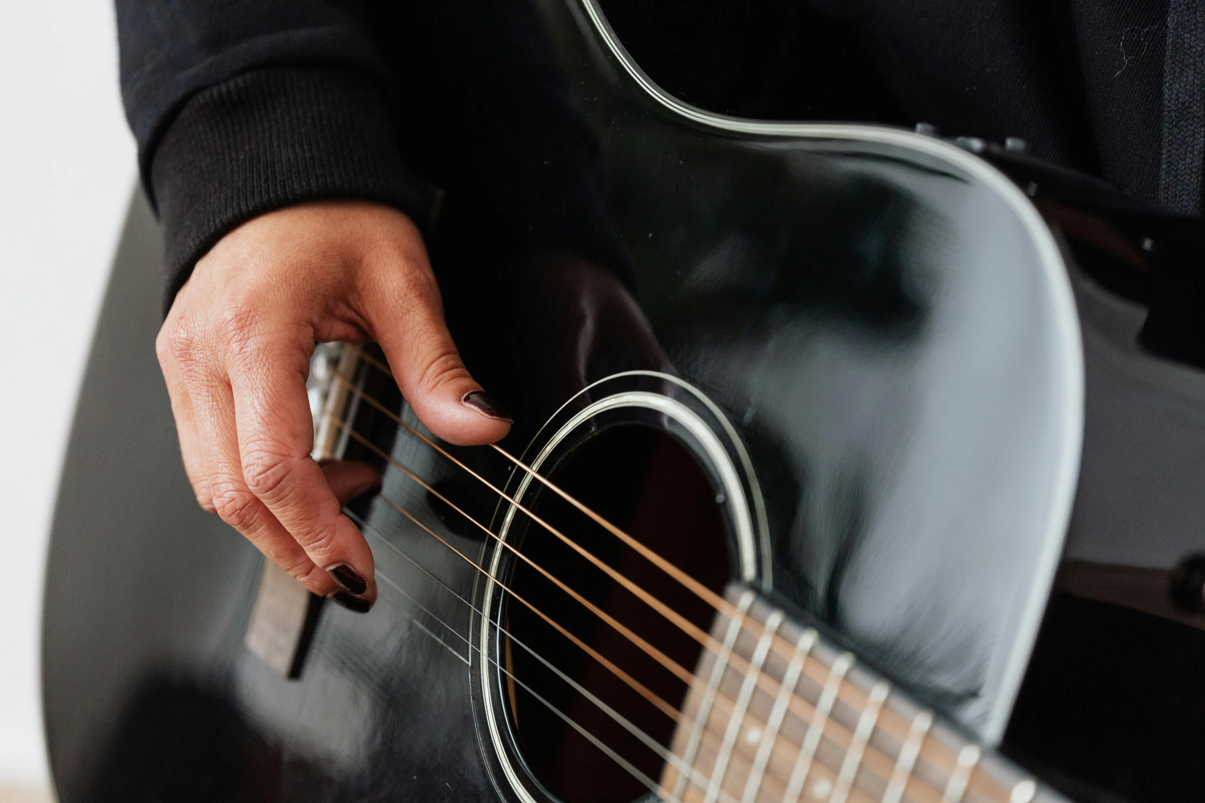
<question>I'd like the distance from the camera to the ribbed sweater cuff. Give it in inches. Round it. Leave out the unit.</question>
<answer>15</answer>
<question>How far does the ribbed sweater cuff extend at its longest? Give it in inches. Round it. Leave out the unit.</question>
<answer>4</answer>
